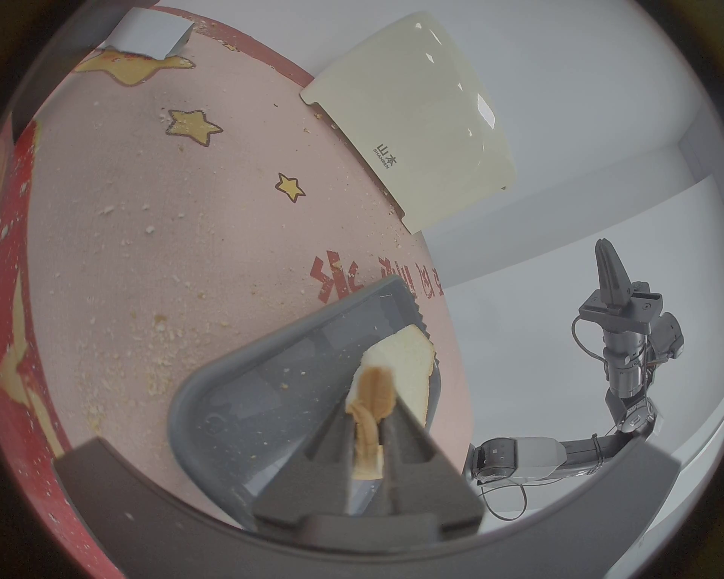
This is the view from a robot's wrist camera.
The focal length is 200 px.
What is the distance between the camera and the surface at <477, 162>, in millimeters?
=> roughly 178 millimeters
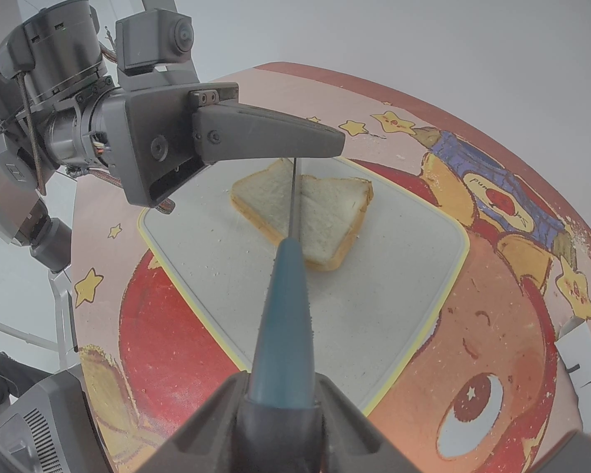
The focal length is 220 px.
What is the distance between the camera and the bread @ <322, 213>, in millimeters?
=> roughly 159 millimeters
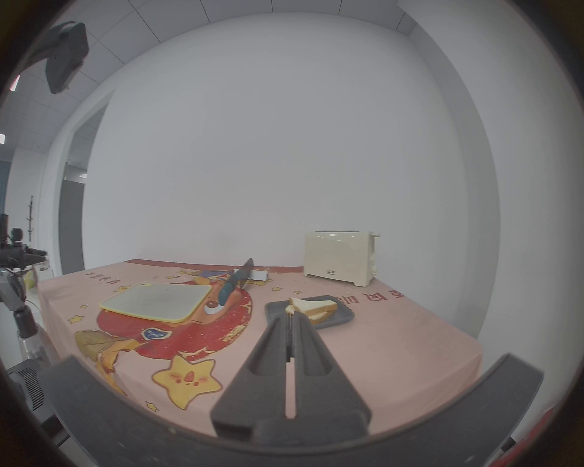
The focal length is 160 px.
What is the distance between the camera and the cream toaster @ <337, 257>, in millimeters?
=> roughly 474 millimeters
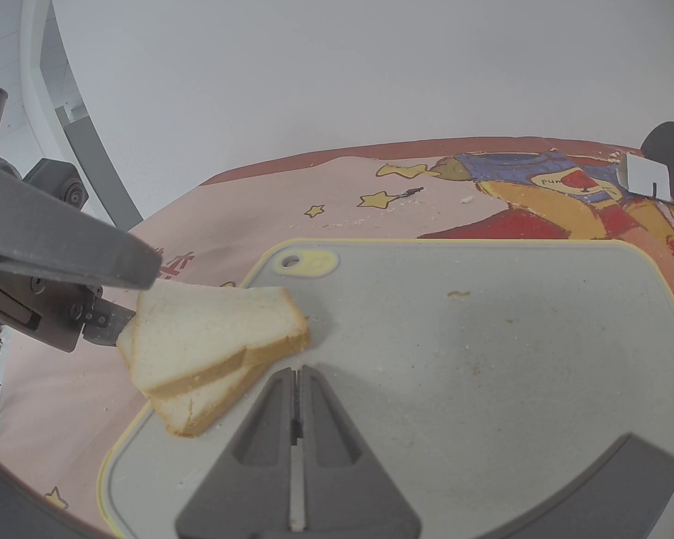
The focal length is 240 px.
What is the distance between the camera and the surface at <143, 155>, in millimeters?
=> roughly 673 millimeters
